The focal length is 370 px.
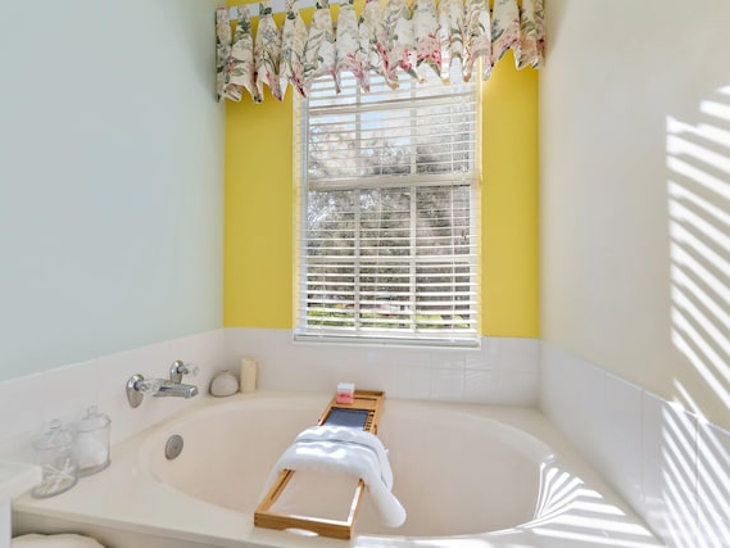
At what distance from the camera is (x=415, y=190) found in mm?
1880

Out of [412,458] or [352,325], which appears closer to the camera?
[412,458]

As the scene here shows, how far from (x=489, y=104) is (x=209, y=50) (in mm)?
1452

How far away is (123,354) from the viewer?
1347 millimetres

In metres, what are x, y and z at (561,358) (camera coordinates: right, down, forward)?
(0.78, 0.34, 1.48)

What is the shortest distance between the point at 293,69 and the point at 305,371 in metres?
1.52

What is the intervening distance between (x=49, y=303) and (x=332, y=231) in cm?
121

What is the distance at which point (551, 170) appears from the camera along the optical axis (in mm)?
1586

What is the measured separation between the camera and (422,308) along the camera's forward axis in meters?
1.87

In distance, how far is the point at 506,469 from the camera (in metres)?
1.42

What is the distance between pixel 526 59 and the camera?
1.63m

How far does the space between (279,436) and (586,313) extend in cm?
141

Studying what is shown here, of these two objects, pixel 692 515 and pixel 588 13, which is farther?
pixel 588 13

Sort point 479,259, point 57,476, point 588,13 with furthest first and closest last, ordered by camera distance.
point 479,259 > point 588,13 > point 57,476

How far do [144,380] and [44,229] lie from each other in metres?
0.63

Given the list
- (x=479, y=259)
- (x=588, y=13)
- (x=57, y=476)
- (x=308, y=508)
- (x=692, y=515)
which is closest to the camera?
(x=692, y=515)

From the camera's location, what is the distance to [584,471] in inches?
46.7

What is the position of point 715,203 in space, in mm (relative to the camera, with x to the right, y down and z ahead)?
(684, -138, 733)

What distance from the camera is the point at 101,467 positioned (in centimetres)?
112

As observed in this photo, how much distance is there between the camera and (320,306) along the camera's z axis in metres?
1.97

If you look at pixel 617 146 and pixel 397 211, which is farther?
pixel 397 211

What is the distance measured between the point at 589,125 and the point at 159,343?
1.83 m

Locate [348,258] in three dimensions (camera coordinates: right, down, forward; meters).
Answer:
(-0.09, -0.08, 1.94)
